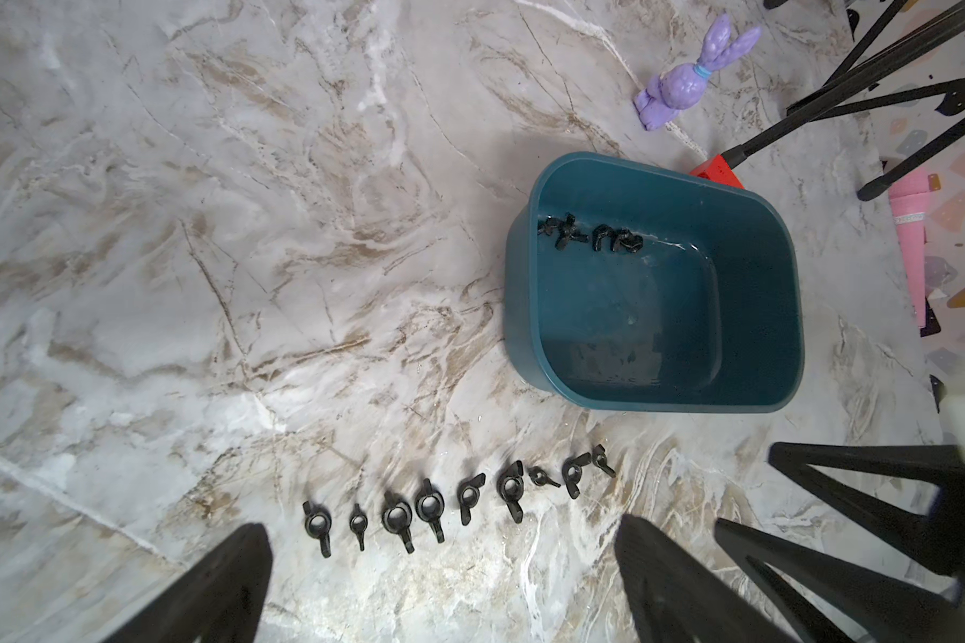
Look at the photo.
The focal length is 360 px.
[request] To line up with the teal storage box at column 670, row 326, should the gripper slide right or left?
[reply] right
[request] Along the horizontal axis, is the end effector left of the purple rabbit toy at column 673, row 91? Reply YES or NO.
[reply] YES
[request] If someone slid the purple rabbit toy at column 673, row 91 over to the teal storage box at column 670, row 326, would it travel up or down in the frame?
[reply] down
